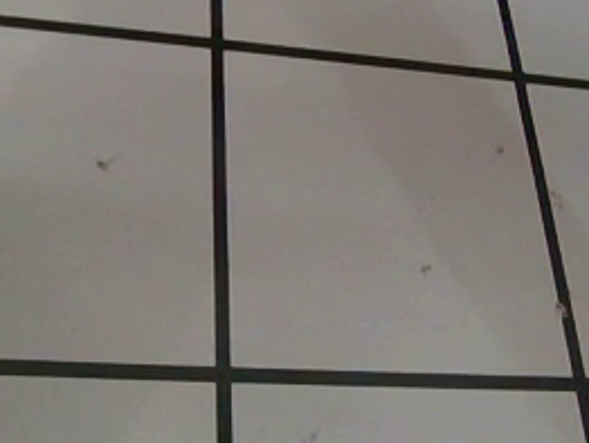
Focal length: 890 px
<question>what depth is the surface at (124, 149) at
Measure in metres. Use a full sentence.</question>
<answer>The estimated depth of the surface at (124, 149) from the camera is 0.241 metres.</answer>
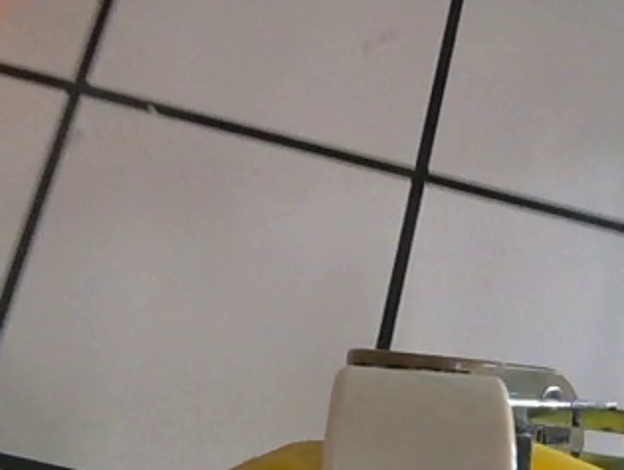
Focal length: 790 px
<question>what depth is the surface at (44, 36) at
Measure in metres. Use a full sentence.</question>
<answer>The estimated depth of the surface at (44, 36) from the camera is 0.225 metres.</answer>
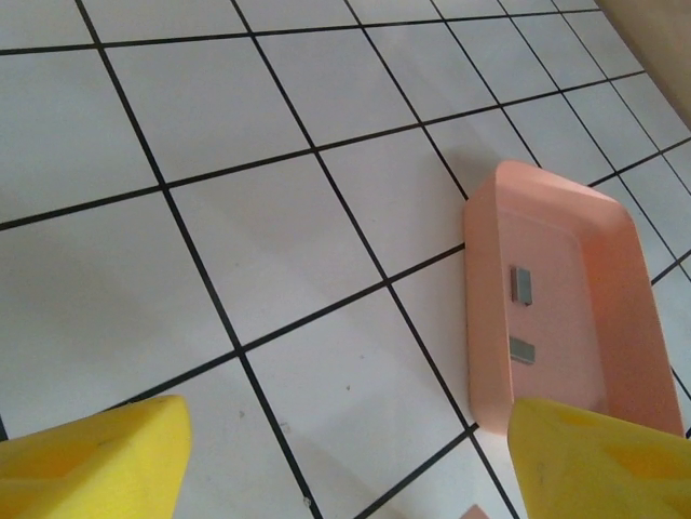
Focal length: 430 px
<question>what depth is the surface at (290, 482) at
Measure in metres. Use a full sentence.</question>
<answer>The estimated depth of the surface at (290, 482) from the camera is 0.204 metres.</answer>
